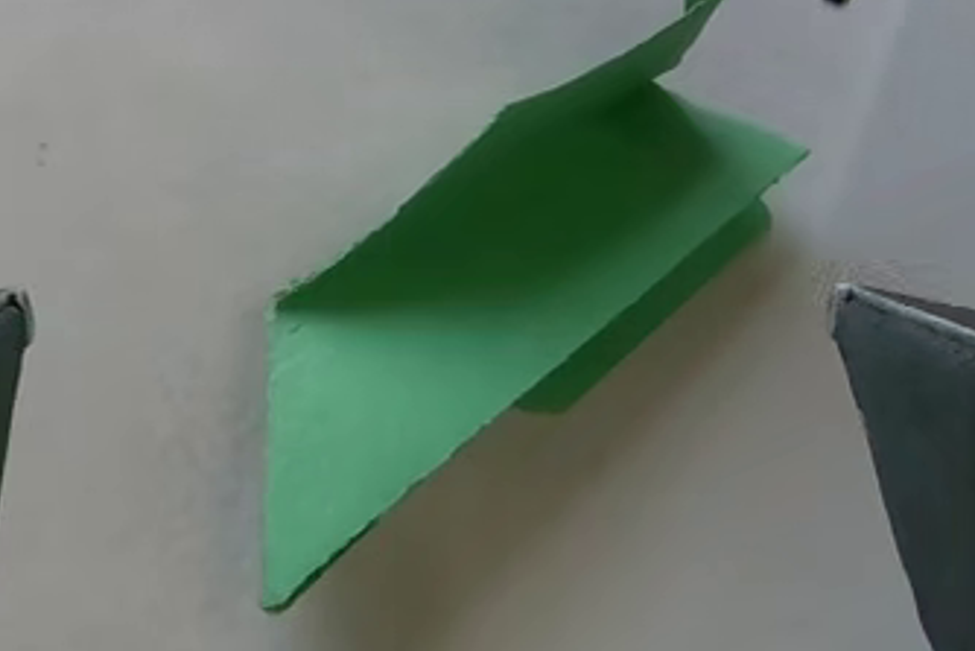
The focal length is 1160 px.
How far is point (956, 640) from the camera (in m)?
0.08
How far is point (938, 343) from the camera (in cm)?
8.7
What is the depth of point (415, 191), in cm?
21.5
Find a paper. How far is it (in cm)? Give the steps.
Position in the image: (608, 194)
Opposite edges: (414, 195), (580, 395)
Apparent span = √((580 − 414)² + (395 − 195)²) = 260 px
Real span ≈ 4.7 cm
Depth = focal length × real span / apparent span = 1160 × 4.7 / 260 = 21.0 cm
